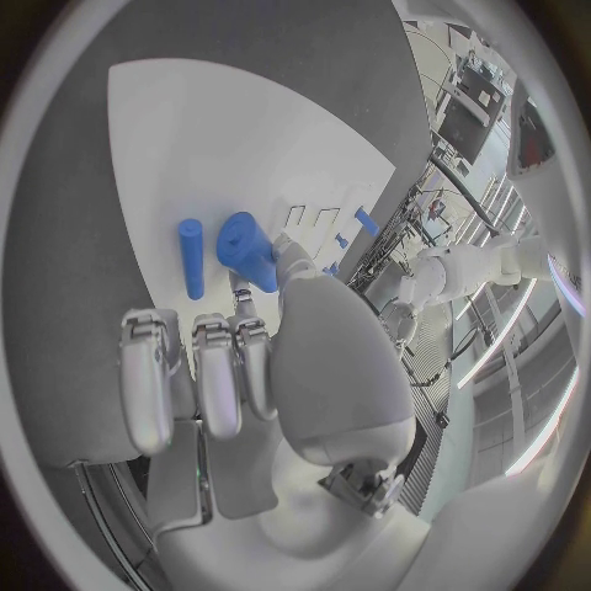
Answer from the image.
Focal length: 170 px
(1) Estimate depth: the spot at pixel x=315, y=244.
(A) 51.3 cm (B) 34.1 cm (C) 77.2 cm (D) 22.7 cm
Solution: (D)
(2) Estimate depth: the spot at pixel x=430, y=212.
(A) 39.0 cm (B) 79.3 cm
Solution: (B)
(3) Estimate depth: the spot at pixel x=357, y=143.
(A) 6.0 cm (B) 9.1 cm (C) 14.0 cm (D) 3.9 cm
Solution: (C)
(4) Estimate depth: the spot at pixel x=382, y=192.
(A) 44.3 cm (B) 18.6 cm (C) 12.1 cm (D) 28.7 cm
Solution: (D)
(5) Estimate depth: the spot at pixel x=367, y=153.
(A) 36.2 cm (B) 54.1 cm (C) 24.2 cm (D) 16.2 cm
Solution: (D)
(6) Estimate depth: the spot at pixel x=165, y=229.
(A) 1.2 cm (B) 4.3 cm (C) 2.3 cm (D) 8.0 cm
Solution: (D)
